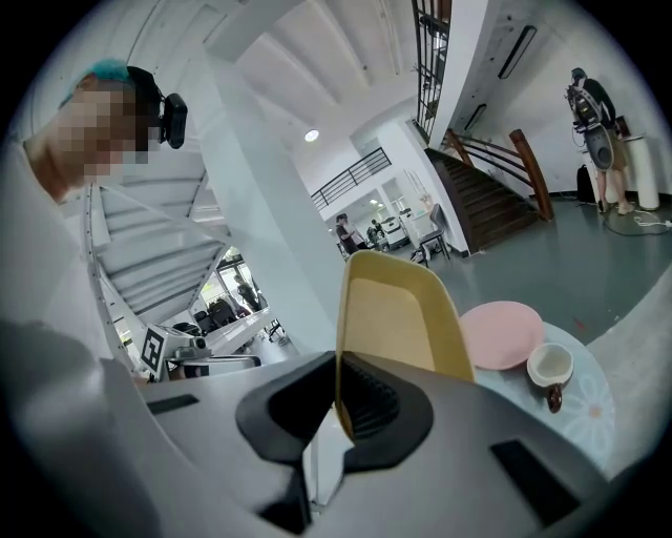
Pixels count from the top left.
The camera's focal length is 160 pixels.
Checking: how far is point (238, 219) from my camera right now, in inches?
17.0 inches
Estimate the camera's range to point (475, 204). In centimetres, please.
205.9 centimetres
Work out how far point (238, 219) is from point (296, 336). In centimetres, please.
42.4 centimetres
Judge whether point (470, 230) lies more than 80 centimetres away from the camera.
yes
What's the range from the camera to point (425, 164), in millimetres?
1621 millimetres
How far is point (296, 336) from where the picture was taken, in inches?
19.7 inches
